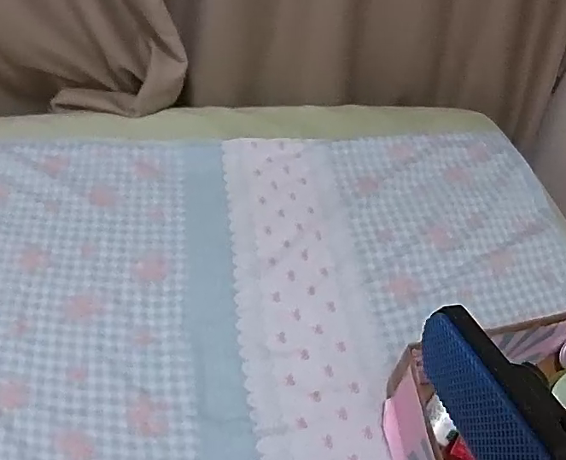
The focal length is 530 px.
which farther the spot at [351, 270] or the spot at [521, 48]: spot at [521, 48]
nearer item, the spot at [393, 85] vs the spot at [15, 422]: spot at [15, 422]
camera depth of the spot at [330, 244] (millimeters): 781
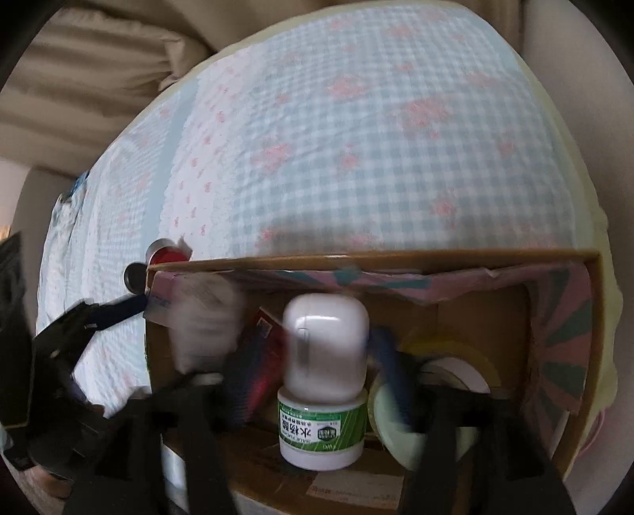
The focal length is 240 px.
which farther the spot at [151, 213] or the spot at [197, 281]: spot at [151, 213]
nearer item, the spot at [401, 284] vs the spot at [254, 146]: spot at [401, 284]
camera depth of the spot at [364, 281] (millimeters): 137
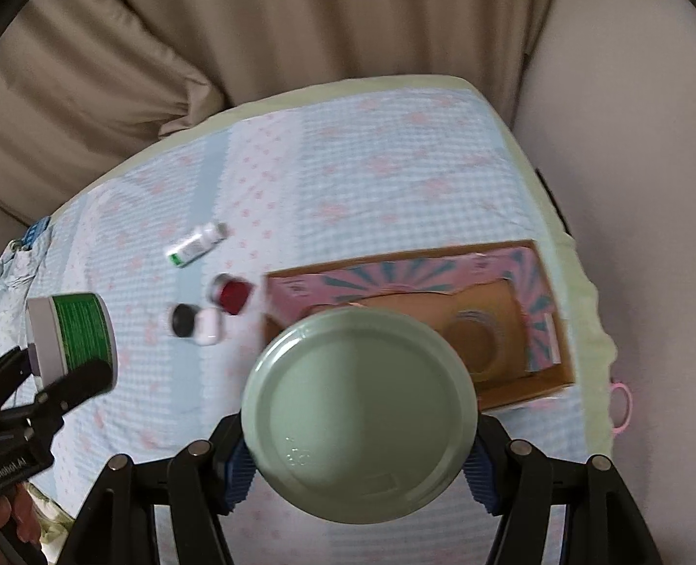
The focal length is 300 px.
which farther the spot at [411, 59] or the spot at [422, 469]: spot at [411, 59]
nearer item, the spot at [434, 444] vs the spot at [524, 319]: spot at [434, 444]
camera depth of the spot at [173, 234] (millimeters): 530
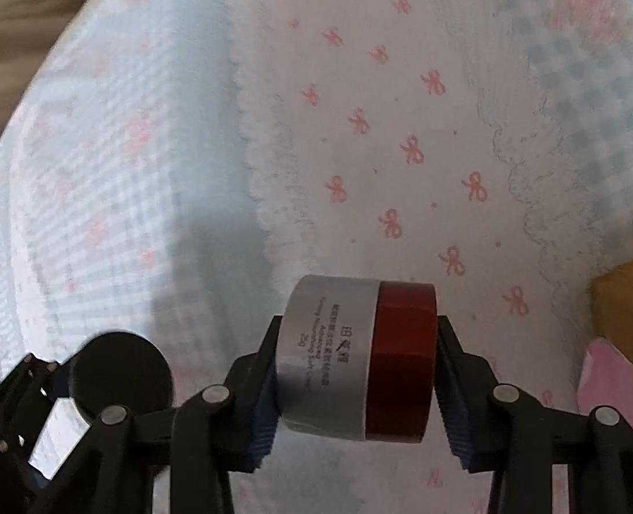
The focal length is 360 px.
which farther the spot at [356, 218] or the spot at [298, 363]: spot at [356, 218]
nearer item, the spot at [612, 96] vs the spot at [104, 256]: spot at [612, 96]
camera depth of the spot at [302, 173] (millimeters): 205
